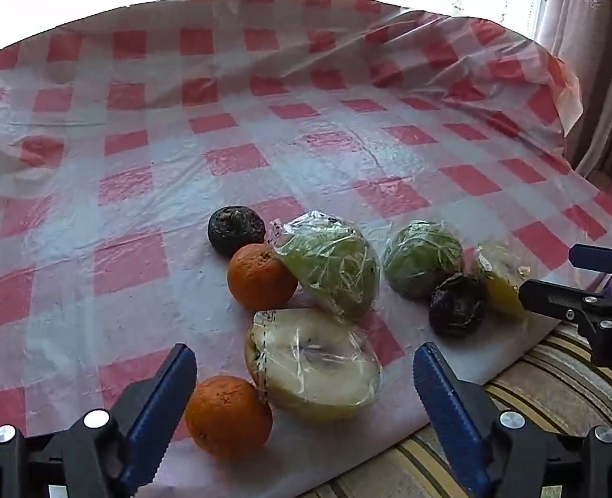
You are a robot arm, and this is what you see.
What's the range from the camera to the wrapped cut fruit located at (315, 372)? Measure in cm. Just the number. 14.2
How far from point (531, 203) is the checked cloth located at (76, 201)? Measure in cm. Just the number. 47.3
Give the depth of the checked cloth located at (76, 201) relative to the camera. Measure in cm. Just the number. 28.4
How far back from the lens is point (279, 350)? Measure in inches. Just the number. 5.7
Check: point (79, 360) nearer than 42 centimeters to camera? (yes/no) yes
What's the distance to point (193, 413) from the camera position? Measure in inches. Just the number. 5.1
